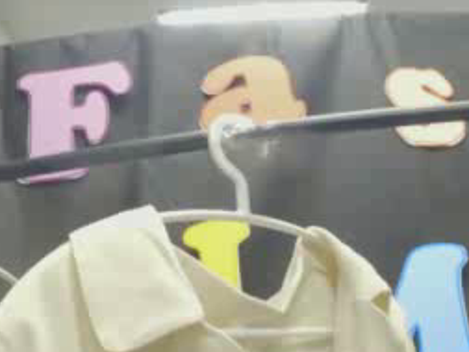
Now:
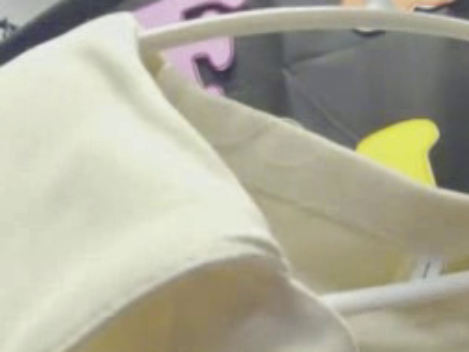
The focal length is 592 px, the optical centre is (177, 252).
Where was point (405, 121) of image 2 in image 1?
[224, 213]
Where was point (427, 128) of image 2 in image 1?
[239, 222]
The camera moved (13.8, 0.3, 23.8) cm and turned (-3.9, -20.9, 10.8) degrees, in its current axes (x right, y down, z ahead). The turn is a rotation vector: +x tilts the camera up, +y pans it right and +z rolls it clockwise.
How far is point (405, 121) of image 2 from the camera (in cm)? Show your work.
Match in image 1: (224, 213)
Lens distortion: too large to triangulate
Depth by eye ≈ 81.8 cm
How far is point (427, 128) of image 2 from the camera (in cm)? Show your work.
Match in image 1: (239, 222)
Lens distortion: too large to triangulate
Depth by eye ≈ 78.7 cm
